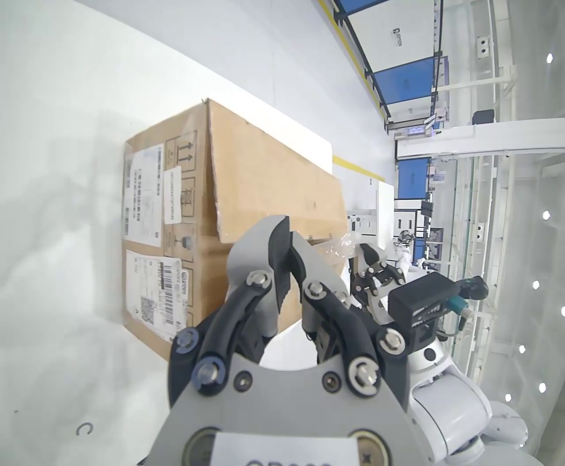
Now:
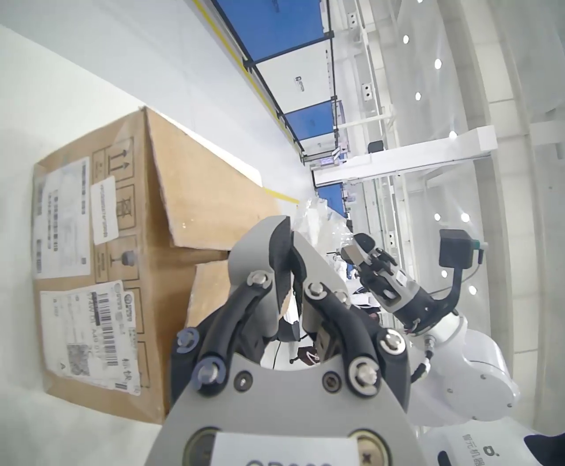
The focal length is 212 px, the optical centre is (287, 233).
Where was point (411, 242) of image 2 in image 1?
[504, 239]
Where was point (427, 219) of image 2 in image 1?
[533, 216]
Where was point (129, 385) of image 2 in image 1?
hidden
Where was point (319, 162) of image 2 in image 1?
[407, 130]
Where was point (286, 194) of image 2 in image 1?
[362, 165]
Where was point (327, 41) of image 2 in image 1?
out of view
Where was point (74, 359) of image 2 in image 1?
[145, 309]
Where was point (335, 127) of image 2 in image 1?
[434, 89]
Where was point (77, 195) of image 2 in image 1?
[154, 177]
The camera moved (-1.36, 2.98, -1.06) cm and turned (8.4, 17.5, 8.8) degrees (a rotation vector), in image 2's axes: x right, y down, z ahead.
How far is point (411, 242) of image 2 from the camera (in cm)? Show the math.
In image 1: (504, 239)
Lens distortion: too large to triangulate
Depth by eye ~ 636.9 cm
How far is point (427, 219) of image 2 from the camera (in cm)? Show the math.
In image 1: (533, 216)
Lens distortion: too large to triangulate
Depth by eye ~ 615.7 cm
